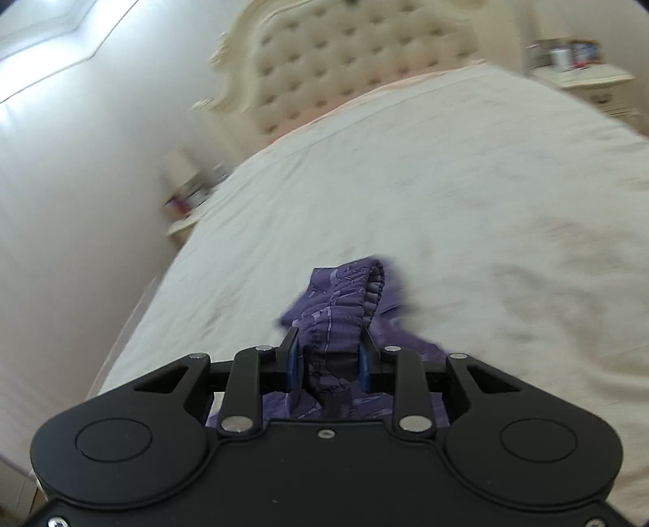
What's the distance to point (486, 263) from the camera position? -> 17.2 inches.
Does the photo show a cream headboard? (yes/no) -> Yes.
